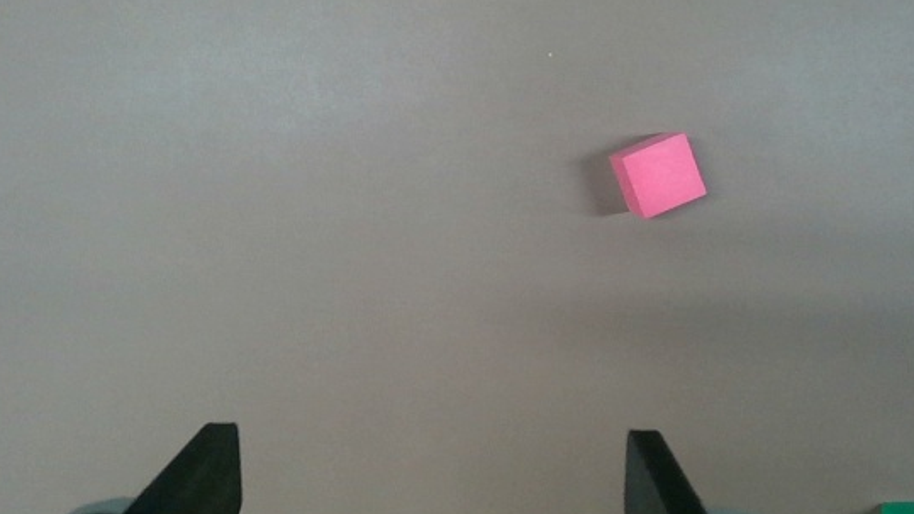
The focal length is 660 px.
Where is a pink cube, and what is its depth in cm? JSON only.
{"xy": [660, 177], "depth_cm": 58.1}
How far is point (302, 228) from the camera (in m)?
0.646
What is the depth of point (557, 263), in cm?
64.8
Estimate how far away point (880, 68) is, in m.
0.620
